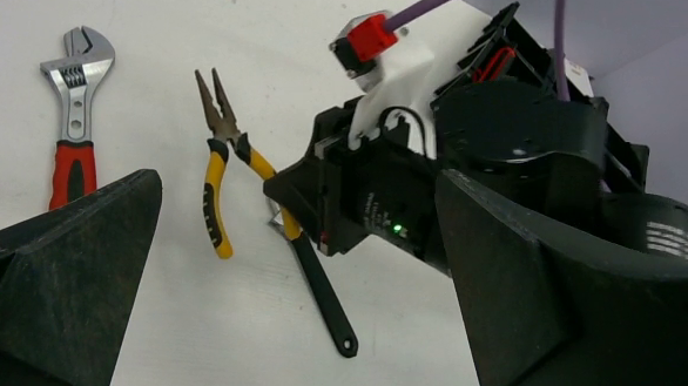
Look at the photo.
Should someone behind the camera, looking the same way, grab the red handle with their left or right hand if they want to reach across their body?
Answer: right
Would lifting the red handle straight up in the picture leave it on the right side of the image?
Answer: no
